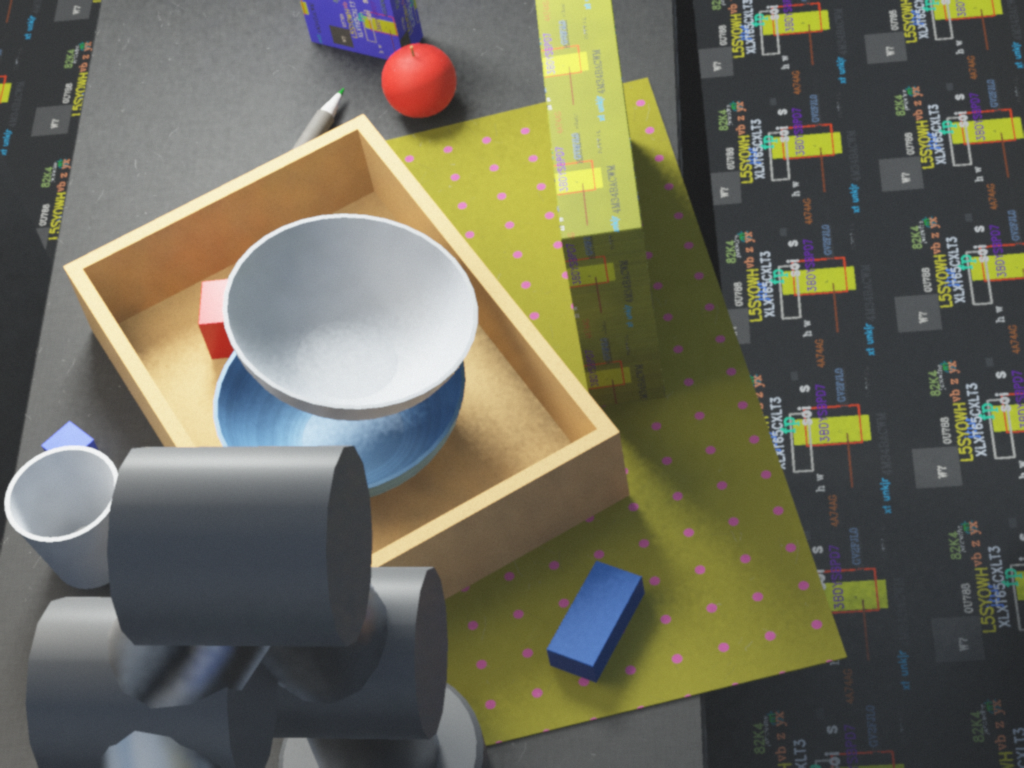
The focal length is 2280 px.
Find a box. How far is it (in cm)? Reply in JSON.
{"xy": [599, 201], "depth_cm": 153.8}
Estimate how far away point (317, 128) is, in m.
1.863
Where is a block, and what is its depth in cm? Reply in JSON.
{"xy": [596, 621], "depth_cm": 153.0}
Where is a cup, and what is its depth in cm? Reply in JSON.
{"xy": [65, 508], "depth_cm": 164.4}
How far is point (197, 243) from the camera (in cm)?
176.4
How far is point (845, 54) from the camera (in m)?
3.171
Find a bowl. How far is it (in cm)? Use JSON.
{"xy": [349, 315], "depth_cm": 167.5}
